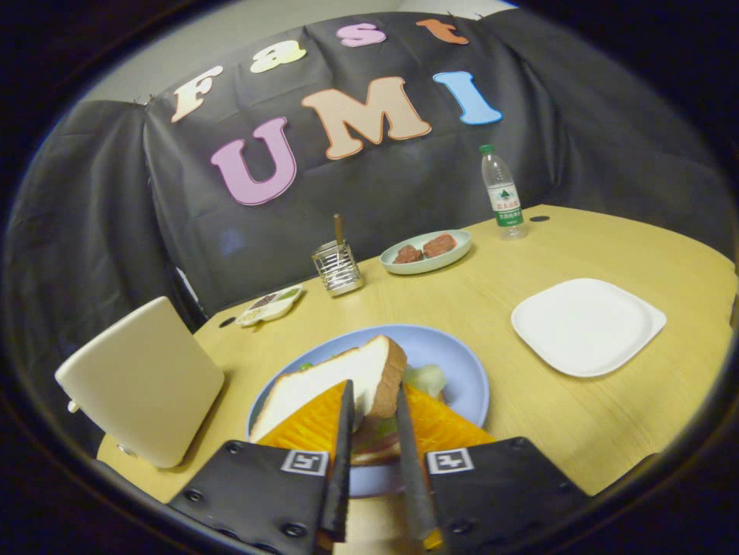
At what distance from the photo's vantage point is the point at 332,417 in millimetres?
99

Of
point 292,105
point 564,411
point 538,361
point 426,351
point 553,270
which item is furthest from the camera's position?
point 292,105

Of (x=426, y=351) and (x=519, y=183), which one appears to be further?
(x=519, y=183)

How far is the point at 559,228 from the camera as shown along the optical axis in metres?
0.453

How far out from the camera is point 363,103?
0.664 metres

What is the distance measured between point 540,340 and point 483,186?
749 millimetres

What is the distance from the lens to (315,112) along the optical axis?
672mm

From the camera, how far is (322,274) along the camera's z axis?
0.521 meters

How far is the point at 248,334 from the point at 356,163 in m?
0.651

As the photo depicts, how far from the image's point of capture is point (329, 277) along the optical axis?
520mm

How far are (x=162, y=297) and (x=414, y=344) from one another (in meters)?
0.315

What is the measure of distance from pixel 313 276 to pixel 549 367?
0.781 m

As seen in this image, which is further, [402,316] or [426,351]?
[402,316]

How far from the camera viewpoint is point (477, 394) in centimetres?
15.1

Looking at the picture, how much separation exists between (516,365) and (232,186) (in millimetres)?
959

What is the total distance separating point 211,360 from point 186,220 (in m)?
0.793

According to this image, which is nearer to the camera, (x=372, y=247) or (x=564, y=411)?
(x=564, y=411)

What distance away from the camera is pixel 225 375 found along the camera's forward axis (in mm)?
333

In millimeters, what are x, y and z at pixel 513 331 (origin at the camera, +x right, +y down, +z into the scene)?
(148, 62, 226)

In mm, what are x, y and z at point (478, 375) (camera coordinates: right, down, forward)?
(80, 83, 161)

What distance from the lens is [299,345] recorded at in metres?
0.363

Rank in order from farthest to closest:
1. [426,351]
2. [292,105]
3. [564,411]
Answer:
[292,105], [426,351], [564,411]

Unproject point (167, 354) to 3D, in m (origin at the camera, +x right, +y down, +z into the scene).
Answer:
(-0.239, 0.100, 0.212)
